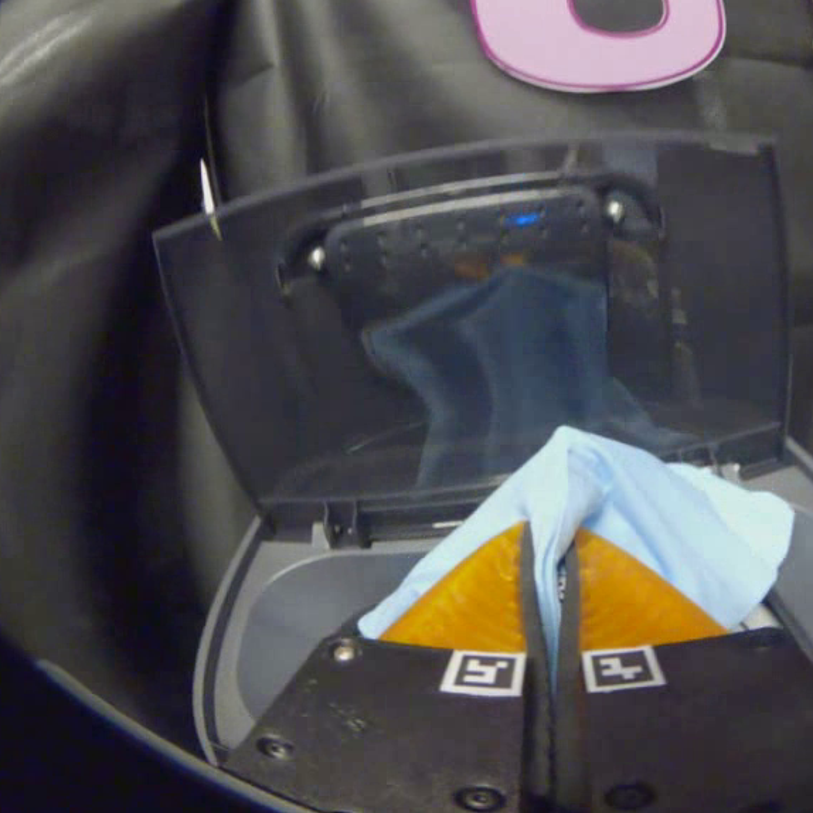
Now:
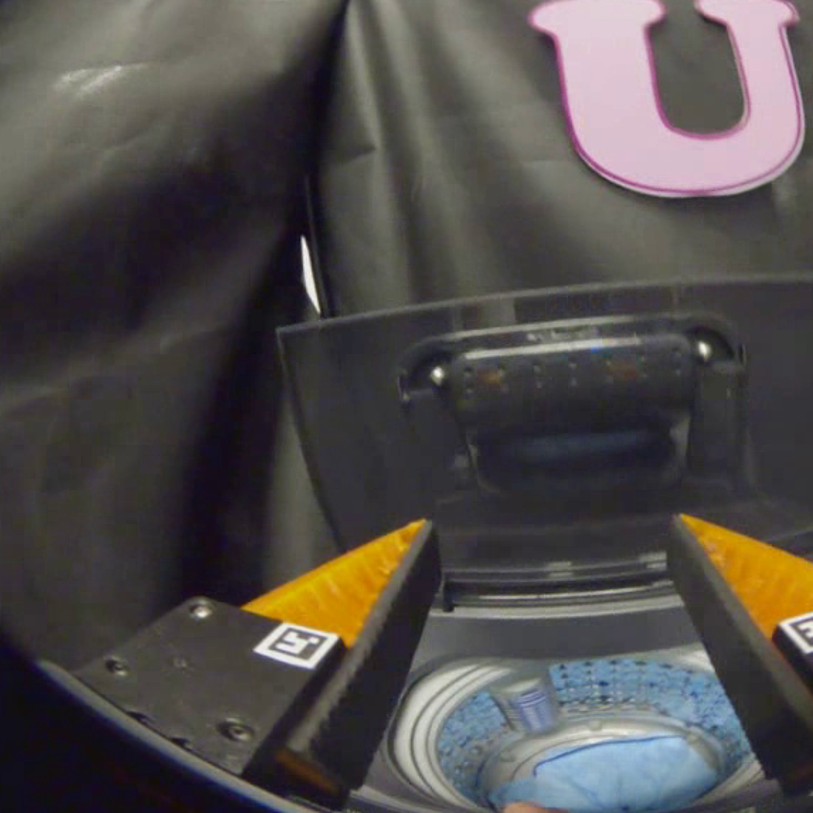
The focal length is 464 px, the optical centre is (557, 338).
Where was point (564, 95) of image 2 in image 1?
[473, 3]
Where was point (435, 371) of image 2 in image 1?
[314, 254]
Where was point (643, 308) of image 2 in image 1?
[542, 166]
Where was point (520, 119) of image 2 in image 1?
[427, 29]
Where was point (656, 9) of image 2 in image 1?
out of view
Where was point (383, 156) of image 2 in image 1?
[282, 73]
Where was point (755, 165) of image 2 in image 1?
[674, 61]
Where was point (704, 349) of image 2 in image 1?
[615, 208]
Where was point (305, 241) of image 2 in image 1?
[204, 165]
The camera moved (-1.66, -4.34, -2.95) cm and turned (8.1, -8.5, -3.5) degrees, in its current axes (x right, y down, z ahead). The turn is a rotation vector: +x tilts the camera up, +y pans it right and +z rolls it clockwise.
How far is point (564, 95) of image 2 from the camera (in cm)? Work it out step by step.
In image 1: (473, 3)
Lens distortion: too large to triangulate
Estimated depth ≈ 42.9 cm
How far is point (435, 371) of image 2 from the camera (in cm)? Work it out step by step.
In image 1: (314, 254)
Lens distortion: too large to triangulate
Estimated depth ≈ 24.8 cm
